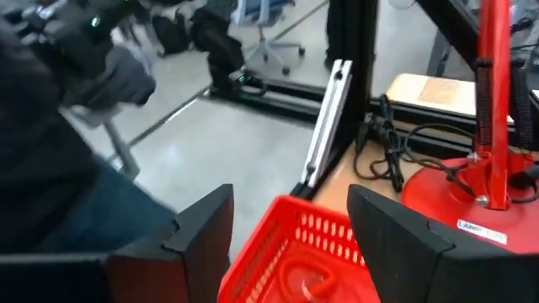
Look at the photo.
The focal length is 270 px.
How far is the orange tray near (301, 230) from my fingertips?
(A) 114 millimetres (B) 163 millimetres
(B) 163 millimetres
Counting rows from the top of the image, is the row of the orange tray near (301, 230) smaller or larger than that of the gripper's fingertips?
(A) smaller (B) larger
(B) larger
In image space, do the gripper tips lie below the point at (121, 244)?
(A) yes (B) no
(B) no
